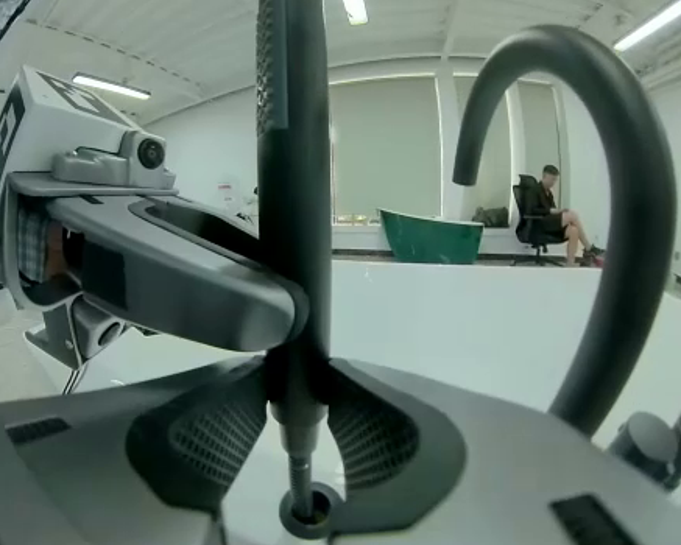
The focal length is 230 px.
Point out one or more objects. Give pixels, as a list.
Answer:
- round holder (304, 511)

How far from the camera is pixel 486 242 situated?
2.993 metres

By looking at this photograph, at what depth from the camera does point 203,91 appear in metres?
3.109

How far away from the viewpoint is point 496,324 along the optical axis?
2.244 ft

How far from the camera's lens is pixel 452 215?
123.30 inches

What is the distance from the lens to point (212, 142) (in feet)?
11.330

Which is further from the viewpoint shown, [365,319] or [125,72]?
[125,72]

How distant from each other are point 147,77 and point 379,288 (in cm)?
491.8

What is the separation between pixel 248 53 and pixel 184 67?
115.3cm

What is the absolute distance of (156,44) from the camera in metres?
1.680

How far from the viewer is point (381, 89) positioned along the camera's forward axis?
9.079 ft

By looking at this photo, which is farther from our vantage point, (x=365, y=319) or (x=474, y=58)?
(x=474, y=58)

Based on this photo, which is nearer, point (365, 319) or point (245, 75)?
point (365, 319)

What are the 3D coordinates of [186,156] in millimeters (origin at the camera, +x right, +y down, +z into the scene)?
(-3001, -2279, 3663)

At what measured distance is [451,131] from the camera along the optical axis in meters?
2.776

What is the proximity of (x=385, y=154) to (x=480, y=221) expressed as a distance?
5.199 ft

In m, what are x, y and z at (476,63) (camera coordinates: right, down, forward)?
(1.997, -2.709, 2.342)

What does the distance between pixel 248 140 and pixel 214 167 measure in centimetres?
87.8
